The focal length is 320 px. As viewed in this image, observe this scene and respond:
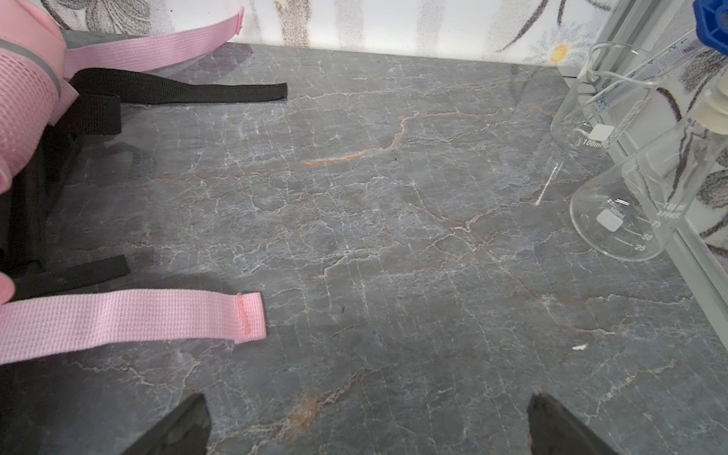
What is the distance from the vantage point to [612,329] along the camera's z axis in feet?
0.639

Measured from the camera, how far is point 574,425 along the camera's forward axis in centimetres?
8.0

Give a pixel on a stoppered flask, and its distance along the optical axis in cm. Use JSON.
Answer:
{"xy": [631, 209], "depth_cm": 24.9}

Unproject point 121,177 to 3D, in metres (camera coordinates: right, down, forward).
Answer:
(-0.189, -0.036, 0.252)

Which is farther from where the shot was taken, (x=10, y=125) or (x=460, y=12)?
(x=460, y=12)

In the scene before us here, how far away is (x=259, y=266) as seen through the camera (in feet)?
0.689

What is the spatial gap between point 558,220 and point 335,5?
1.085 ft

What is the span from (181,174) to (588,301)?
303 millimetres

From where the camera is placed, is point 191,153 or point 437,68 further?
point 437,68

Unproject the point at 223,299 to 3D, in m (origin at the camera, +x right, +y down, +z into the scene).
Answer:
(-0.077, 0.037, 0.178)

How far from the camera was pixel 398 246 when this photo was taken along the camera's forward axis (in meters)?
0.223

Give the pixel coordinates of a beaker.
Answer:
(596, 100)

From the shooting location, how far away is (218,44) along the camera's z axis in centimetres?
37.0

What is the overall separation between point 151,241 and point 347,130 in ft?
0.583

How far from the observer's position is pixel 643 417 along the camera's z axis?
16.6cm

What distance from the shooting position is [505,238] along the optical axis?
22.9 cm

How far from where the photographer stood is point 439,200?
9.80 inches

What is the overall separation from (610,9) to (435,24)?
0.209m

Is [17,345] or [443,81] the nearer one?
[17,345]
